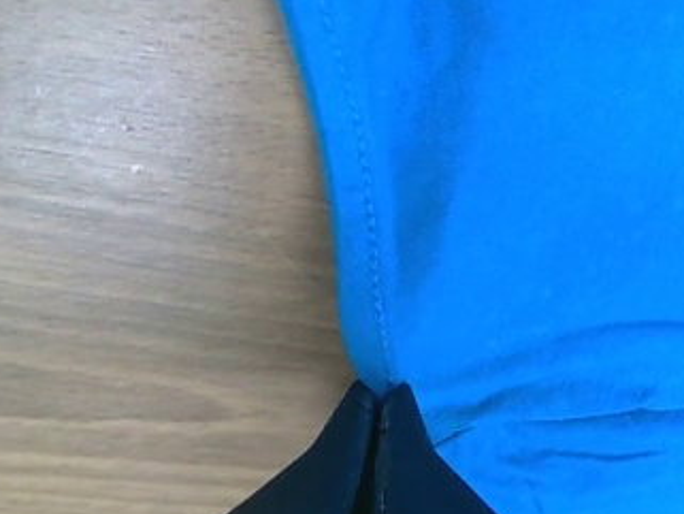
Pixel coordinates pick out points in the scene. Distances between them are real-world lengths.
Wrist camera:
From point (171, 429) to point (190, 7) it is 8.0 centimetres.
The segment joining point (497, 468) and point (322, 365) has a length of 4.1 centimetres.
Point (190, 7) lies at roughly 13.2 centimetres from the camera.
